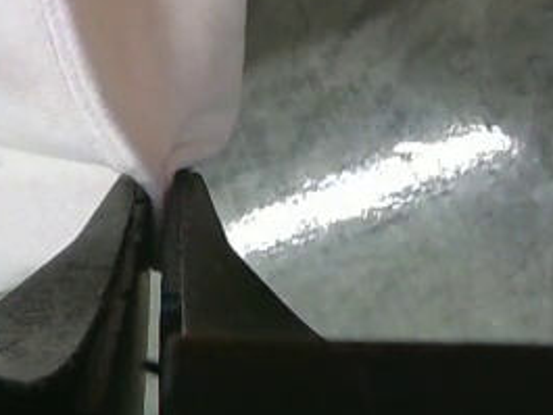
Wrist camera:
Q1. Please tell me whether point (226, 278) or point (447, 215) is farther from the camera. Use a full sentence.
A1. Measured from the camera, the farther of point (226, 278) and point (447, 215) is point (447, 215).

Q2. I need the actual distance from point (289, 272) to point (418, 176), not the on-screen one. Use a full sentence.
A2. The distance of point (289, 272) from point (418, 176) is about 4.5 cm.

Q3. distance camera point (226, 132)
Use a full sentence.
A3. Point (226, 132) sits 17.0 cm from the camera.

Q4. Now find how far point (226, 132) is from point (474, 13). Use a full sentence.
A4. Taking depth into account, point (474, 13) and point (226, 132) are 5.6 cm apart.

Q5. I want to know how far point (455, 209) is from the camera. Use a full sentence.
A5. Measured from the camera, point (455, 209) is 18.9 cm away.

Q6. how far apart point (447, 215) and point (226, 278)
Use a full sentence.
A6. A string stretched from point (447, 215) to point (226, 278) would measure 10.5 cm.

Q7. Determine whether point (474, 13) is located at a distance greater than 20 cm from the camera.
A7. No

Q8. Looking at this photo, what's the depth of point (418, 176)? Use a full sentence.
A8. The camera sees point (418, 176) at a depth of 18.9 cm.

